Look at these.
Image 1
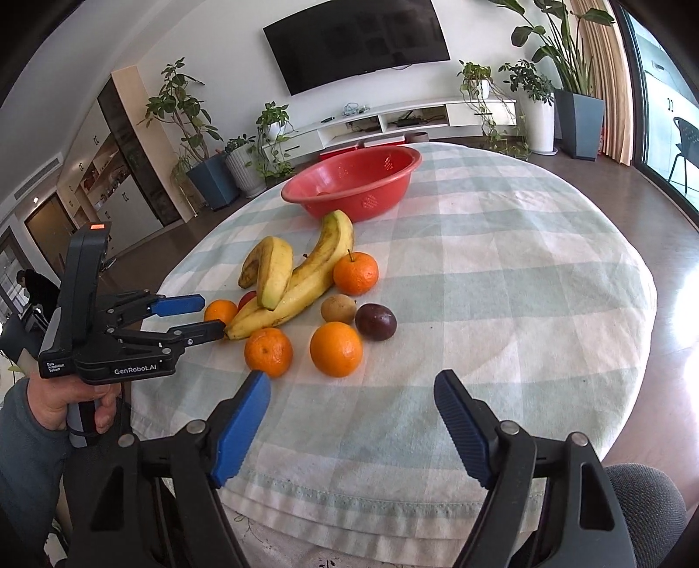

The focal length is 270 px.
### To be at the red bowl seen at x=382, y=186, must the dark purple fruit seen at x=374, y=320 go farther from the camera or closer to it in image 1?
Farther.

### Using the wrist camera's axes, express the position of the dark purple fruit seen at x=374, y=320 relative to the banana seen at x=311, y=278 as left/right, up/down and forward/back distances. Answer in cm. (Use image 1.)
Right: 5.0cm, down: 3.2cm, back: 4.8cm.

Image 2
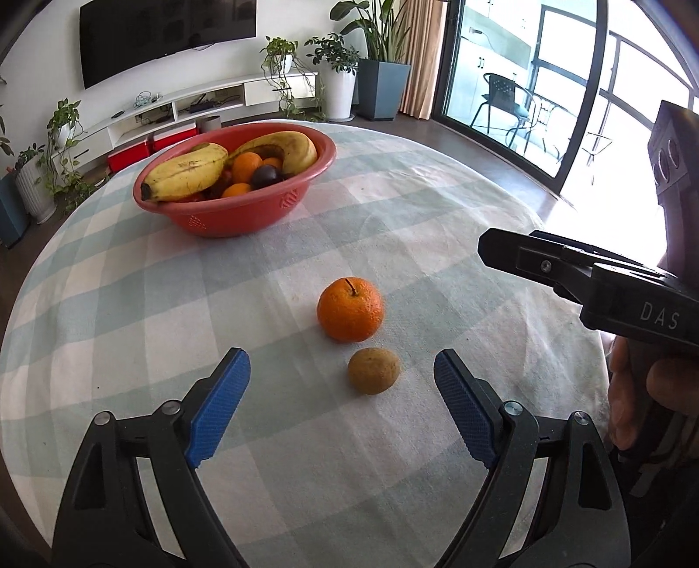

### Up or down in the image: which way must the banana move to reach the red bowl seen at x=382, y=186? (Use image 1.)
Up.

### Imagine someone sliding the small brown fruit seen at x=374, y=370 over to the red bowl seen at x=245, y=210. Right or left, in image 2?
Left.

